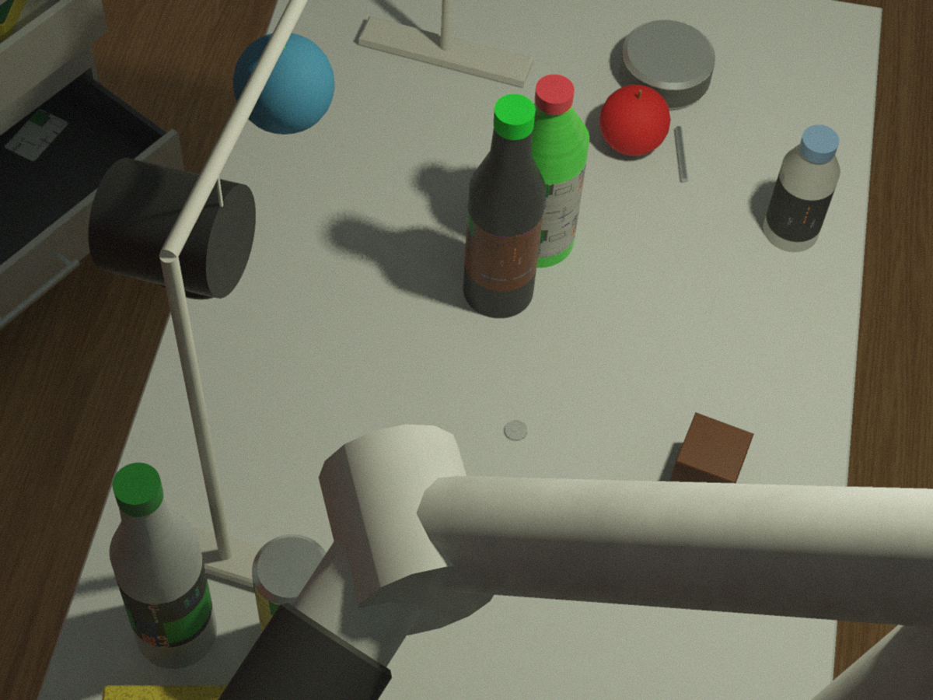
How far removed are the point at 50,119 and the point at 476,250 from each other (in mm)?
1359

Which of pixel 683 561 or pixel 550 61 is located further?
pixel 550 61

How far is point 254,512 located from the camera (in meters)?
1.31

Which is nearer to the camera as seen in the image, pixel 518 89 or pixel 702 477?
pixel 702 477

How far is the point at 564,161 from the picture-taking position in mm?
1332

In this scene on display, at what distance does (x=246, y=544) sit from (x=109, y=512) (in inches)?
4.48

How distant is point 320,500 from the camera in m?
1.32

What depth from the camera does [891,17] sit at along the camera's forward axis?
2.87 metres

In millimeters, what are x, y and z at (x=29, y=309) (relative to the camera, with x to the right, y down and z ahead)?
(-642, -60, 2484)

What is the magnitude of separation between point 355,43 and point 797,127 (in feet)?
1.36

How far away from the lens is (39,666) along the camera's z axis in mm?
2187

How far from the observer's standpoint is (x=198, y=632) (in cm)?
120.8

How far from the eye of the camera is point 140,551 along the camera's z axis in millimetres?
1102

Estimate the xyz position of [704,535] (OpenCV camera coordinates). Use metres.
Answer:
(0.116, 0.090, 0.823)

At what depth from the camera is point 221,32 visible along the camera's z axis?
9.163 feet

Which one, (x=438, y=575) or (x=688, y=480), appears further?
(x=688, y=480)

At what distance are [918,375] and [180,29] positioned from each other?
1.31m
